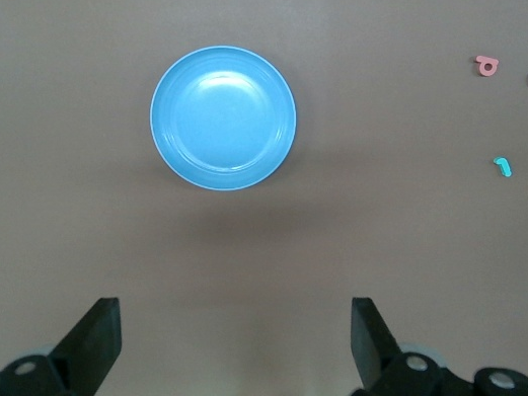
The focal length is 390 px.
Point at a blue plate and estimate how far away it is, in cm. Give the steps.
Position in the image: (223, 116)
Edges: (150, 117), (295, 117)
Size in pixels = 295 - 150 = 145 px
Actual size ≈ 19.7 cm
Depth = focal length · actual size / size in pixels = 390 · 19.7 / 145 = 53.0 cm
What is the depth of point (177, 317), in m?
0.618
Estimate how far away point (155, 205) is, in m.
0.581
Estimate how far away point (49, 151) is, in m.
0.563
